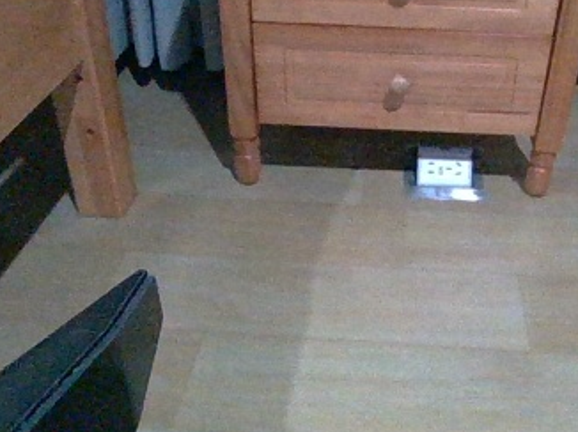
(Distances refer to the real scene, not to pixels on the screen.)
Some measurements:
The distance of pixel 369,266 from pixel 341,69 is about 24.9 centimetres.
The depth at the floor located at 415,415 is 68.9 centimetres.
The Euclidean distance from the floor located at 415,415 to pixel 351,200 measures 36.5 centimetres.
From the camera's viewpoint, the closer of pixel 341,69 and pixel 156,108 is pixel 341,69.
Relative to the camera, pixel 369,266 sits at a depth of 86.9 centimetres.
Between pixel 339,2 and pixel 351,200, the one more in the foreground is pixel 339,2.
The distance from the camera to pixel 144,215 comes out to 97.7 centimetres.
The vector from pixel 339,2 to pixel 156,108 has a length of 49.9 centimetres.
